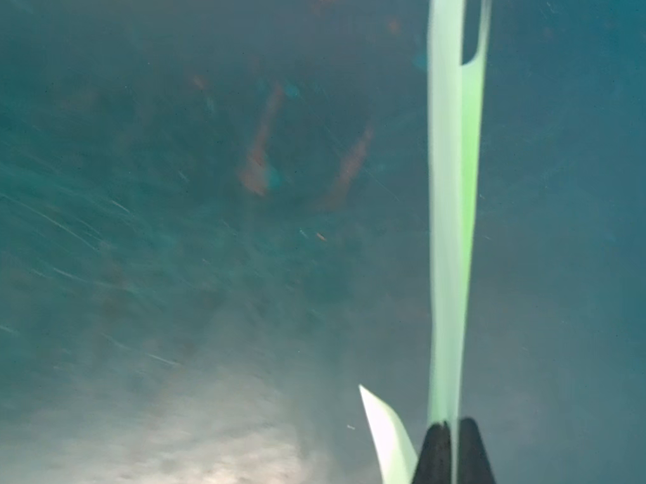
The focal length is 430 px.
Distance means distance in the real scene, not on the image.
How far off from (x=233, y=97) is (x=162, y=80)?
0.031 meters

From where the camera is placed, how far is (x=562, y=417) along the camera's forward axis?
0.260m

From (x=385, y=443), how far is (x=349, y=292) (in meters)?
0.081

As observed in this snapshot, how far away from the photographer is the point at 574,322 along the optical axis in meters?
0.263

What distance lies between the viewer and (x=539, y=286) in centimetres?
26.0

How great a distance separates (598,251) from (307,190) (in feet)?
0.675

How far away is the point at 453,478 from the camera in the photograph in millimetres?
80

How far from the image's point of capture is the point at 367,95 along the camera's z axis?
0.243 meters

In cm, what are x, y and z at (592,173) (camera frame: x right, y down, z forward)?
(19.3, -4.5, 26.8)

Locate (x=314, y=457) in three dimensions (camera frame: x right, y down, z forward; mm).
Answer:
(-1, 103, 238)

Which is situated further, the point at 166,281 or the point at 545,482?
the point at 545,482

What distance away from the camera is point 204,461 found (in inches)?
9.12

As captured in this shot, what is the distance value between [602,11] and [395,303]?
25.8 cm

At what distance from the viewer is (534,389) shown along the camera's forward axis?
0.258 meters

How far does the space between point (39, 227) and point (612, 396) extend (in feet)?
1.115

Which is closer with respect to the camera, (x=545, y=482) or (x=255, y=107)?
(x=255, y=107)

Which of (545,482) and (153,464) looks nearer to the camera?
(153,464)

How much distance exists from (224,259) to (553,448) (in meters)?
0.230

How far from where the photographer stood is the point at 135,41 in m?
0.228

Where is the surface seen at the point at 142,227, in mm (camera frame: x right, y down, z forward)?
(-79, -8, 228)

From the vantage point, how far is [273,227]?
23.6cm
